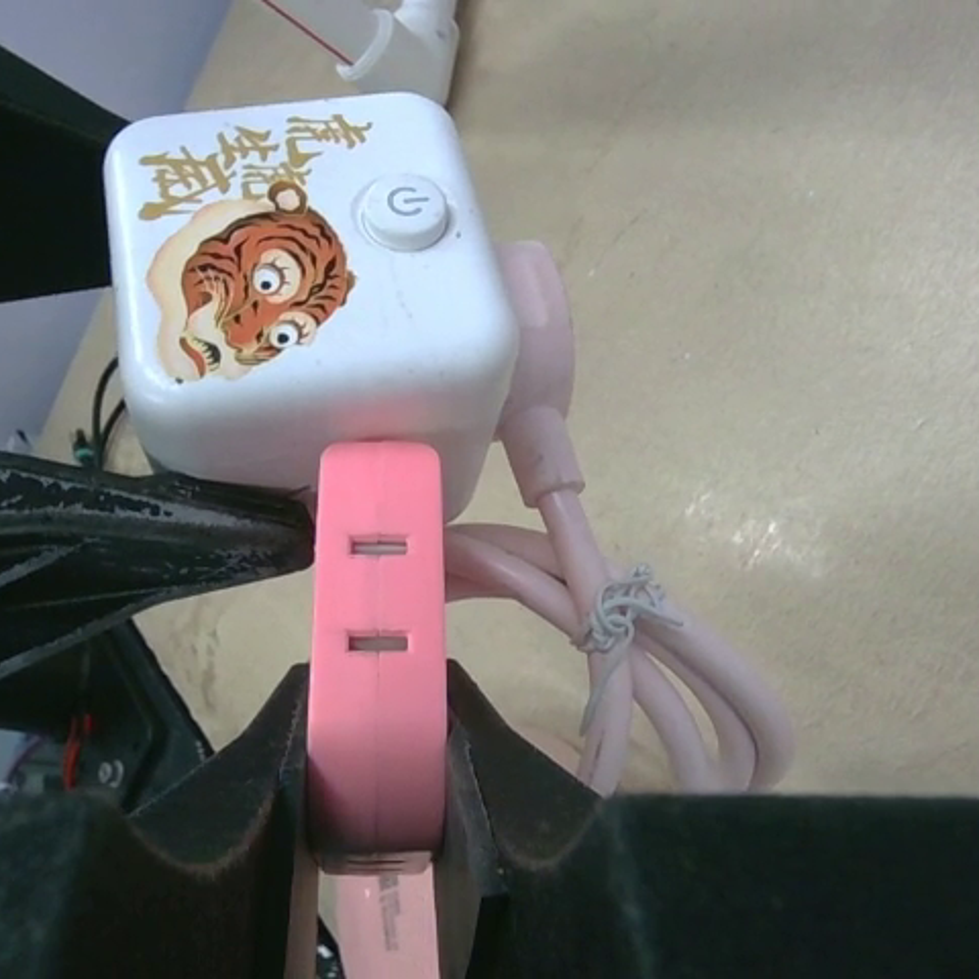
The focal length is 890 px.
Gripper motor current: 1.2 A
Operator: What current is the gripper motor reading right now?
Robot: 1.2 A
Operator: Looking at this picture, how long is the thing at x=380, y=612 in m? Tell me briefly.
Robot: 0.054 metres end to end.
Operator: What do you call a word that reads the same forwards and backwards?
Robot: A word that reads the same in both directions is called a palindrome.
Operator: Can you estimate how wide the thing at x=380, y=612 actually is in m? Tell me briefly.
Robot: Best guess: 0.016 metres.
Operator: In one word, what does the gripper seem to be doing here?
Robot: Grasping
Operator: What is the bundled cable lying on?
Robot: A tan surface
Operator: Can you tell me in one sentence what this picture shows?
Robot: A dark gripper holds a pink piece with two slots beside a white cube that has a tiger picture and a power button, with a bundled pale pink cable lying on a tan surface.
